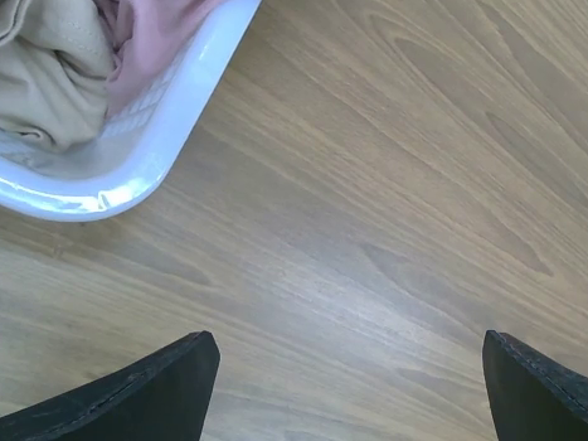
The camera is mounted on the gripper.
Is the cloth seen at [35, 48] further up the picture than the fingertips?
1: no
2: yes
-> 2
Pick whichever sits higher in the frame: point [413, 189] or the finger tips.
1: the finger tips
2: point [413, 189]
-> 2
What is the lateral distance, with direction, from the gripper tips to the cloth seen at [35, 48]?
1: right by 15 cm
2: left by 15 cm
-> 2
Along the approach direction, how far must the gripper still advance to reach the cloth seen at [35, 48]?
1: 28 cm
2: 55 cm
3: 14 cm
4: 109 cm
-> 3
